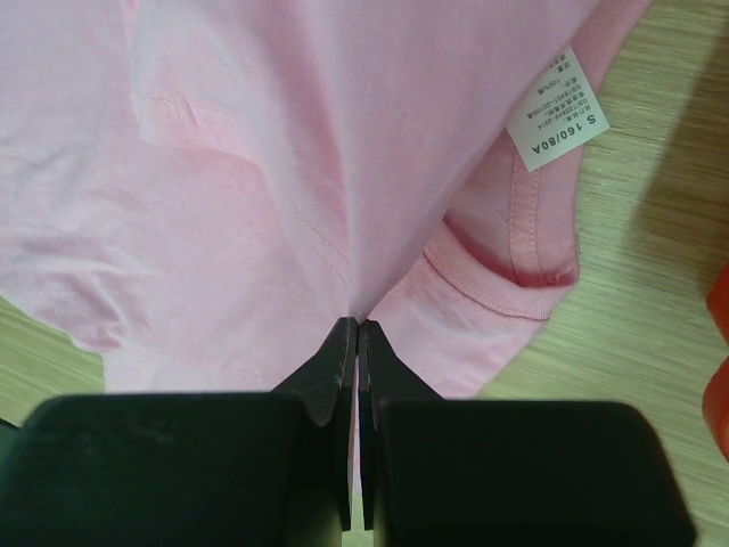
the surface at (400, 386) depth value	8.5 cm
the surface at (245, 123) rearward offset from the surface at (66, 515)	16.6 cm
nearer to lens (the surface at (415, 280) / the surface at (337, 94))	the surface at (337, 94)
the surface at (540, 319) camera distance	19.3 cm
